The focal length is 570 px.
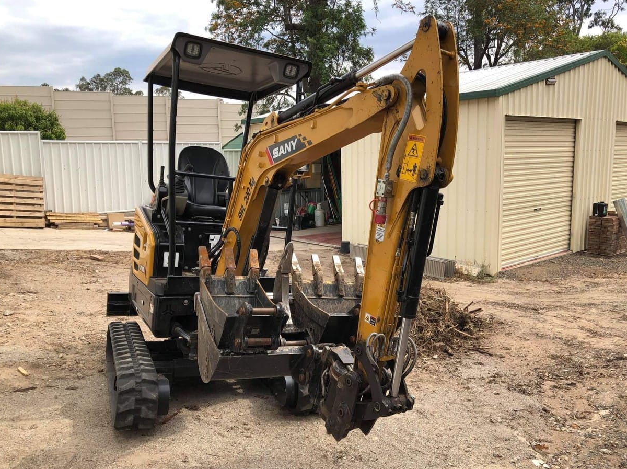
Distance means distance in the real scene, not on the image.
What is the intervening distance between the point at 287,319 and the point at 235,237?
4.02 ft

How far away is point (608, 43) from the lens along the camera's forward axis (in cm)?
3259

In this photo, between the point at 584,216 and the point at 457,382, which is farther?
the point at 584,216

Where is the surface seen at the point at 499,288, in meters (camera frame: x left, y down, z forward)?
(-3.25, 0.94, 9.91)

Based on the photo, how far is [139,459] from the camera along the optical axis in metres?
4.09

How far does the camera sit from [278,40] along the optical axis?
2019 centimetres

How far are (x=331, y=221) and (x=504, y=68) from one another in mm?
7103

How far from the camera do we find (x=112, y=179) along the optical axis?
17.0m

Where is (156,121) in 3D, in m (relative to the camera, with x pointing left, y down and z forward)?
(8.49, -6.10, 30.81)

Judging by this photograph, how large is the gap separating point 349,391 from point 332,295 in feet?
3.95

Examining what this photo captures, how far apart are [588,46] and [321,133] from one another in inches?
1305

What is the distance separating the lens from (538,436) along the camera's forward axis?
15.2ft

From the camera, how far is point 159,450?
4.23 meters

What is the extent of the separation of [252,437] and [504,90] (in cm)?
814

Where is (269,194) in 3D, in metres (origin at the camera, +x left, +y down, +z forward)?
(0.36, -0.32, 4.59)

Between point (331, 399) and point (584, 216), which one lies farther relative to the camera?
point (584, 216)

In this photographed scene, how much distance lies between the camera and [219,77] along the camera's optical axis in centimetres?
557

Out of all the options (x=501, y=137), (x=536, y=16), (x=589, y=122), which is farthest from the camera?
(x=536, y=16)

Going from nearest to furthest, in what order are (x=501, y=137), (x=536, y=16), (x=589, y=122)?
(x=501, y=137)
(x=589, y=122)
(x=536, y=16)

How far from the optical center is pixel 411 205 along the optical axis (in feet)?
10.4

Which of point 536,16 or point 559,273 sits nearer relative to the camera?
point 559,273

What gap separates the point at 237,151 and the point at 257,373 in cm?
1567

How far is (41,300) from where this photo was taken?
27.4 feet
